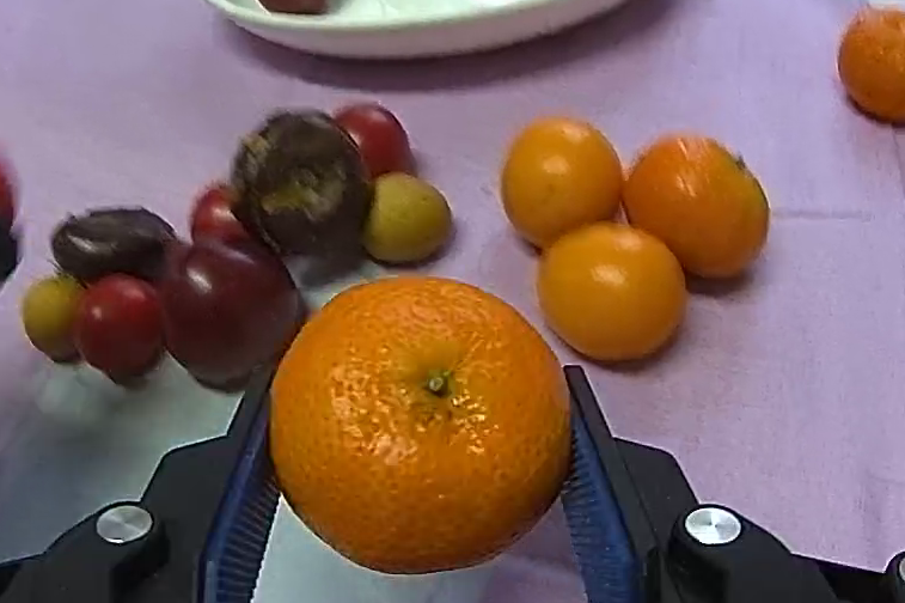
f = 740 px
Suppose a robot drags the small orange fruit seen at column 612, row 293 a little to the left. Relative to the image, is that away from the centre or toward the centre? Toward the centre
Suppose the large orange seen at column 892, row 61 gets towed away from the small orange fruit seen at column 612, row 293. Which side of the large orange seen at column 892, row 61 is at the front, left or right? Right
